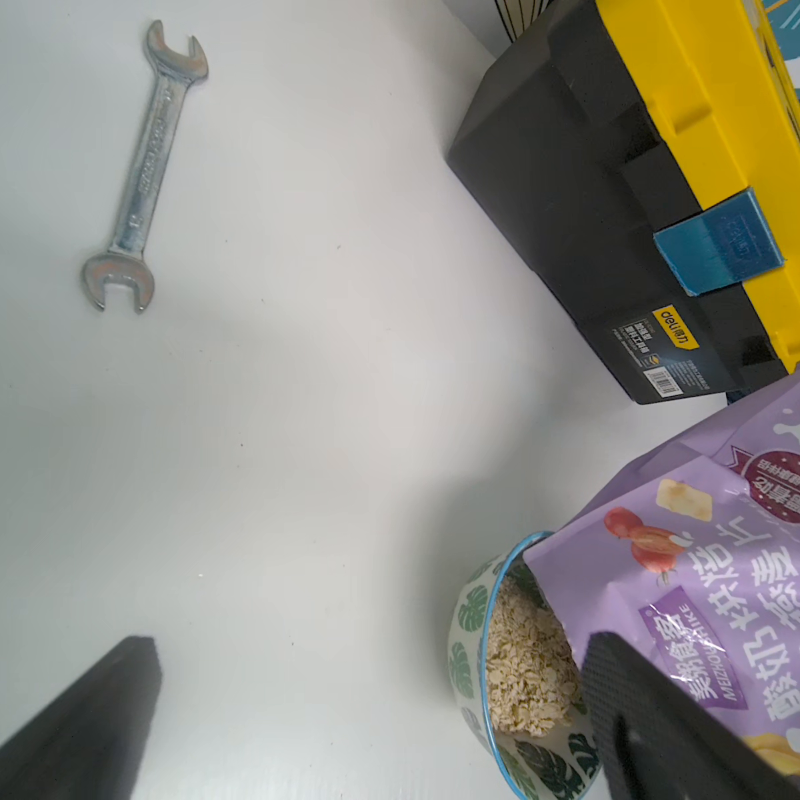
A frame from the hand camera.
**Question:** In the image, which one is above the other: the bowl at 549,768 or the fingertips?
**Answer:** In the image, the fingertips are above the bowl at 549,768.

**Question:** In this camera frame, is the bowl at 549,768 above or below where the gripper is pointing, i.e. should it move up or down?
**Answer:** Looks like down.

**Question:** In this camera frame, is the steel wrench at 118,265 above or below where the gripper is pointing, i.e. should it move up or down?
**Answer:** Looks like up.

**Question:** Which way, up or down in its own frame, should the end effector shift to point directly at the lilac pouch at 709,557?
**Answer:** It's down in the gripper's frame.

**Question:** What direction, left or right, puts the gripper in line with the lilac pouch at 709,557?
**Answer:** Right, I think.

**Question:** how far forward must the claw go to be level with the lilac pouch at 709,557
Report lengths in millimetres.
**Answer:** The lilac pouch at 709,557 is 97 millimetres ahead.

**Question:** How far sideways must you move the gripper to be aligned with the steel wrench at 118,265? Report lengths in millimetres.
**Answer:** Around 106 millimetres to the left.

